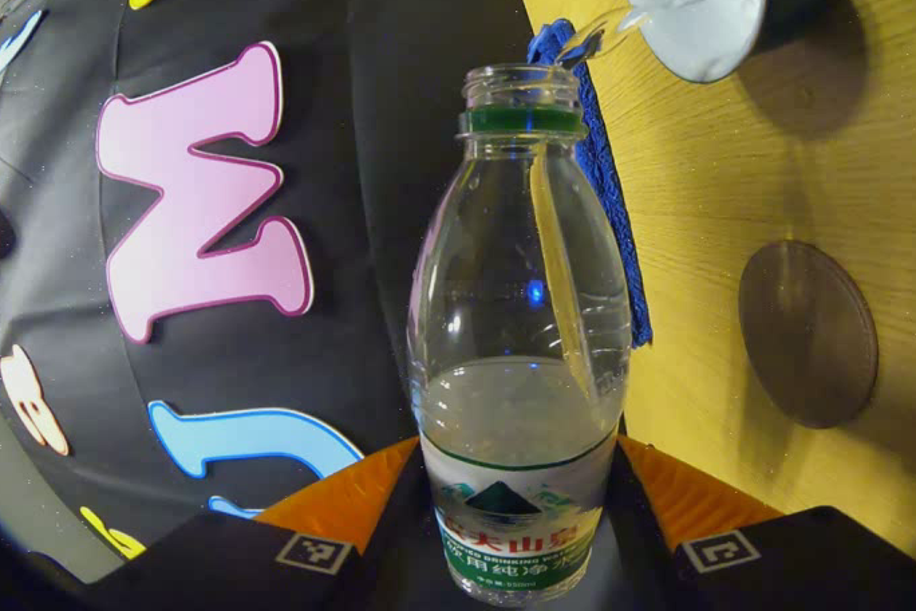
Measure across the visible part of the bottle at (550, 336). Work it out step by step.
Physical size ≈ 5.6 cm
Endpoints: (409, 336), (630, 336)
Apparent size = 630 − 409 = 221 px
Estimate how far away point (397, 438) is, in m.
0.41
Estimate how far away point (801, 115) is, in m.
0.12
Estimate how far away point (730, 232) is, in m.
0.20
